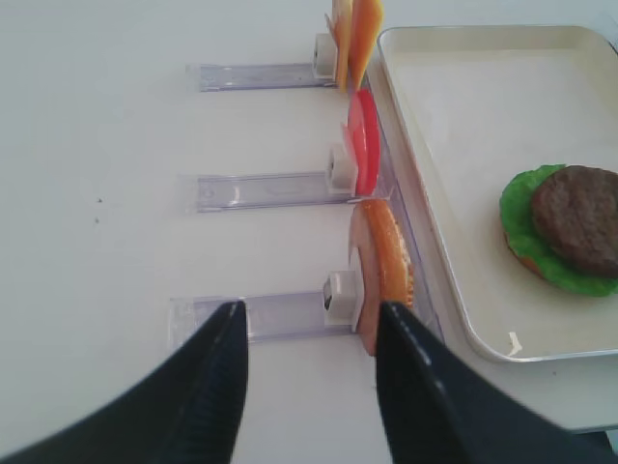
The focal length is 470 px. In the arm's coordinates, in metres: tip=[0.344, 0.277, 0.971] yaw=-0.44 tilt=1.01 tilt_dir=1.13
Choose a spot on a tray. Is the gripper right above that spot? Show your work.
Tray: pixel (496, 101)
Spot straight below the gripper: (307, 460)
Offset right in the image ≈ 0.193 m
Offset up in the image ≈ 0.325 m
Image right, in the arm's axes = (cos(yaw), sin(yaw)) = (cos(-0.44), sin(-0.44)) = (0.905, -0.426)
Image up, in the arm's axes = (-sin(yaw), cos(yaw)) = (0.426, 0.905)
Move = offset right · image right + offset up · image up = 0.193 · (0.905, -0.426) + 0.325 · (0.426, 0.905) = (0.313, 0.212) m
New position = tip + move = (0.344, 0.277) + (0.313, 0.212) = (0.657, 0.489) m
Distance to move = √(0.313² + 0.212²) = 0.378 m
Lined up (within 0.02 m)? 0.378 ≥ 0.02, so no
